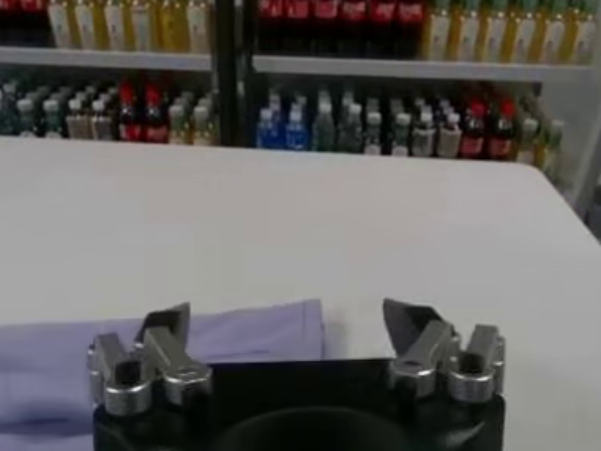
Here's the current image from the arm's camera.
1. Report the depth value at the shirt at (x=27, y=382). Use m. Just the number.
0.331
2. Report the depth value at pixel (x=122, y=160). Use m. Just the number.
0.635
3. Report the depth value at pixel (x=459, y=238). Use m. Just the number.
0.507
